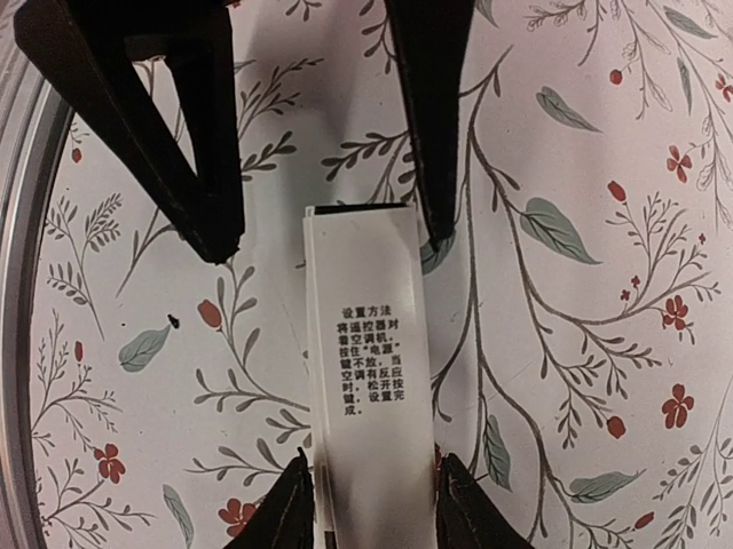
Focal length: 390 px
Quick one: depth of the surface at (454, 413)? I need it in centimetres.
11.7 centimetres
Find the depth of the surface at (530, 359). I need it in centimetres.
11.6 centimetres
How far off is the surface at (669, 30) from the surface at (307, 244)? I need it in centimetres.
18.8 centimetres
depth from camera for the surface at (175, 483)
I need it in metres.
0.123 metres
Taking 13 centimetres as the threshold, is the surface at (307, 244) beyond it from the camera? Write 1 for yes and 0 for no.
0
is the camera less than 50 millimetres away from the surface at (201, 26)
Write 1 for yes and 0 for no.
0
